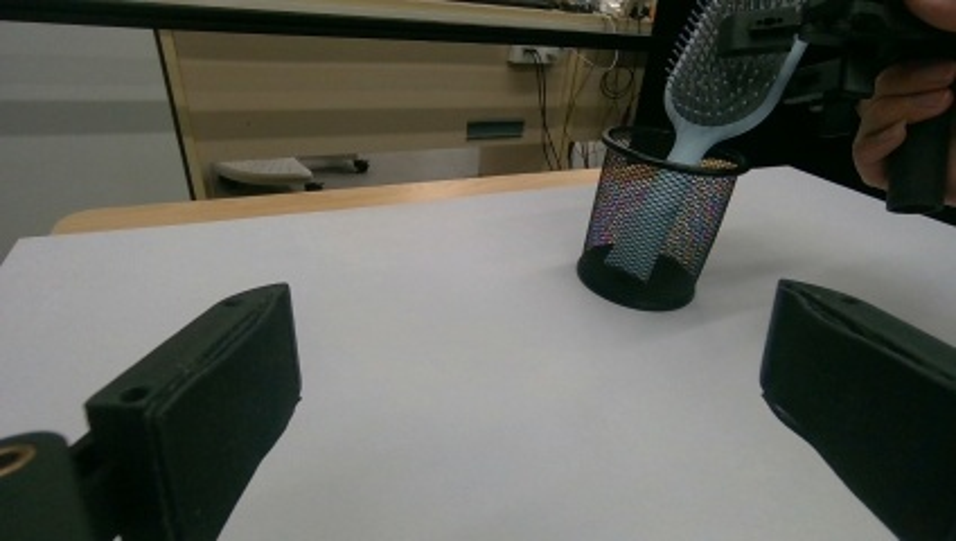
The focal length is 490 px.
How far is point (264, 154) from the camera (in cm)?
133.8
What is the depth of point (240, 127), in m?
1.273
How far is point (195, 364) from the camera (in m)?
0.064
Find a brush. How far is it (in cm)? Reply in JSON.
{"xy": [724, 89], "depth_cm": 29.9}
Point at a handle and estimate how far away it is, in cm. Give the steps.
Location: (918, 163)
Edge pixels: (913, 212), (922, 122)
Size in pixels = √((922 − 913)² + (212 − 122)²) = 90 px
True size ≈ 5.3 cm
Depth = focal length × true size / size in pixels = 490 × 5.3 / 90 = 28.9 cm
